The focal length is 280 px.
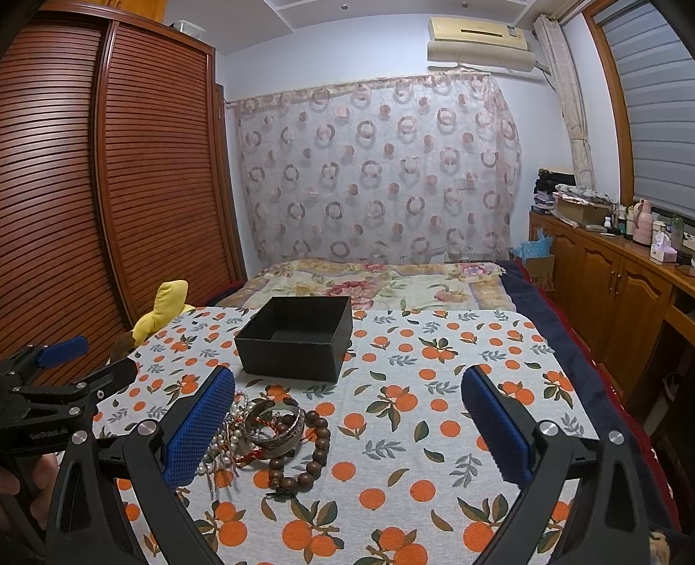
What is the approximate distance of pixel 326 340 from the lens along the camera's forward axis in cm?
40.6

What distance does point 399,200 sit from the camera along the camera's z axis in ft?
6.863

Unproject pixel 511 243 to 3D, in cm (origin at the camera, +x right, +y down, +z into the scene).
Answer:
(136.0, -33.3, 201.1)

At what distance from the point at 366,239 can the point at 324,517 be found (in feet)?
7.088

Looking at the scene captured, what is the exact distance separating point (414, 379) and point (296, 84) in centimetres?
242.4

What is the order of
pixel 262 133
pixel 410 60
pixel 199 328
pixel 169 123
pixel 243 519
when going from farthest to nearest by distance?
pixel 262 133, pixel 410 60, pixel 169 123, pixel 199 328, pixel 243 519

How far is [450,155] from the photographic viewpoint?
1.879m

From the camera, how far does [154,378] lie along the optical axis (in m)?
0.329

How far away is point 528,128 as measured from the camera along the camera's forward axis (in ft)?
5.384

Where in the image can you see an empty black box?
(298, 337)

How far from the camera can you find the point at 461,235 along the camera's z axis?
81.93 inches

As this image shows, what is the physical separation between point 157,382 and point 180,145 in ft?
3.673

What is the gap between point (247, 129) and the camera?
80.72 inches

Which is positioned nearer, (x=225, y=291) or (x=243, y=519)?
(x=243, y=519)

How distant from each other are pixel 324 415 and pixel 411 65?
2.391 meters

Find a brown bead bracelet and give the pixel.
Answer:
(311,453)

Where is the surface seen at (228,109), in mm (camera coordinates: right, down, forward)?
(-1063, -1563, 1995)

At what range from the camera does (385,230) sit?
2.195m

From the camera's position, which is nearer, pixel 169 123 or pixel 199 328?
pixel 199 328
